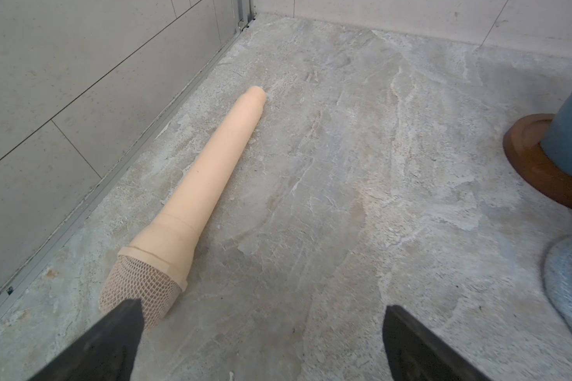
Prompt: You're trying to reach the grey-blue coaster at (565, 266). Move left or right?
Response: right

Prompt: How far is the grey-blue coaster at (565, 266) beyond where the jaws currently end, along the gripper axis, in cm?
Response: 7.4 cm

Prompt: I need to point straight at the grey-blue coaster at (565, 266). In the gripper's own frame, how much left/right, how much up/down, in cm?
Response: 22.1 cm to the right, 6.0 cm down

